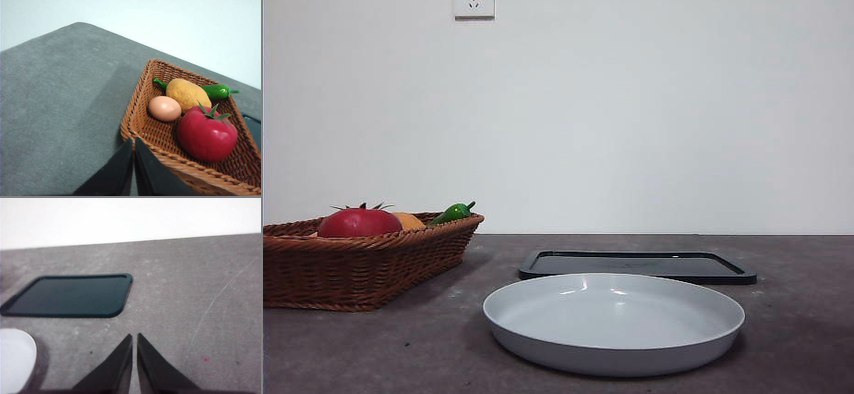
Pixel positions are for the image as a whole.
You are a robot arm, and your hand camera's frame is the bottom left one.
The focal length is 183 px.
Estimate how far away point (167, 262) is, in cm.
49.7
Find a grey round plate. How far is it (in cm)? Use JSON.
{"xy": [14, 359], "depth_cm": 26.9}
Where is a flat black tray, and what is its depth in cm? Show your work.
Position in the image: (70, 296)
Edge pixels: (9, 299), (127, 295)
Size in the image = sqrt((127 - 9)^2 + (299 - 295)^2) = 118 px
Real size: about 27.2 cm
Distance = focal length * real size / size in the image = 183 * 27.2 / 118 = 42.2 cm
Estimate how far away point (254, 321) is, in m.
0.282
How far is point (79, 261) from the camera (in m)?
0.581
